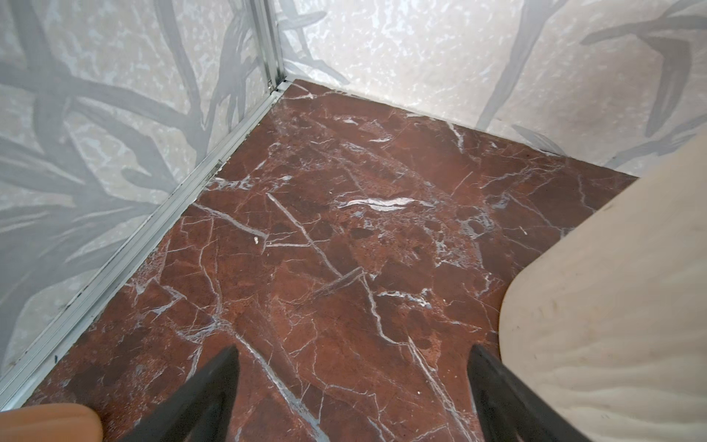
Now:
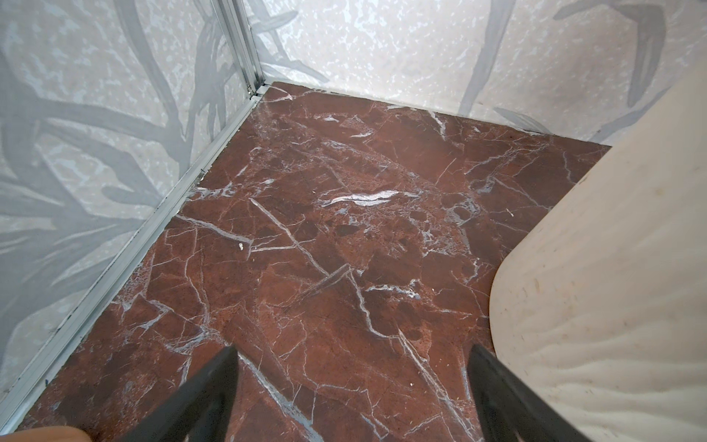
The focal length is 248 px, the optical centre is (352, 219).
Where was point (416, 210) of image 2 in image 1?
[430, 220]
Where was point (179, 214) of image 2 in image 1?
[196, 203]
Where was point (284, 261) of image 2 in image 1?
[298, 259]
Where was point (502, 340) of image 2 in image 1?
[512, 357]
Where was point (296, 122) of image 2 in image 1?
[316, 122]
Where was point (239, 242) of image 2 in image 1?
[254, 236]
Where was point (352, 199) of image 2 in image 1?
[368, 203]
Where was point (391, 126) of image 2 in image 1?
[409, 134]
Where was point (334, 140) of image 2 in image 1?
[353, 143]
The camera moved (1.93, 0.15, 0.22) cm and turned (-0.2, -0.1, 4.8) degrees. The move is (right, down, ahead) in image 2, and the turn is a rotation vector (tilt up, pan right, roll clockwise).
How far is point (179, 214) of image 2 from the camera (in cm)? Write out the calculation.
In image 1: (196, 203)
Lens distortion: small
With the camera's turn undone = (196, 203) rotated by (0.2, 0.1, -4.8) degrees = (196, 215)
Disparity in x = 196 - 179 = 17 px
Pixels from centre = 196 - 352 = -156 px
Depth = (focal length * move right - pixels from centre * move ahead) / disparity = (248 * 1.93 - (-156) * 0.22) / 17 = (478.64 - (-34.32)) / 17 = 512.96 / 17 = 30.2 cm
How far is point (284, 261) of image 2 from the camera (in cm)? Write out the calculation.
In image 1: (298, 259)
Lens distortion: small
With the camera's turn undone = (298, 259) rotated by (0.2, 0.1, -4.8) degrees = (302, 262)
Disparity in x = 302 - 284 = 18 px
Pixels from centre = 302 - 352 = -50 px
Depth = (focal length * move right - pixels from centre * move ahead) / disparity = (248 * 1.93 - (-50) * 0.22) / 18 = (478.64 - (-11)) / 18 = 489.64 / 18 = 27.2 cm
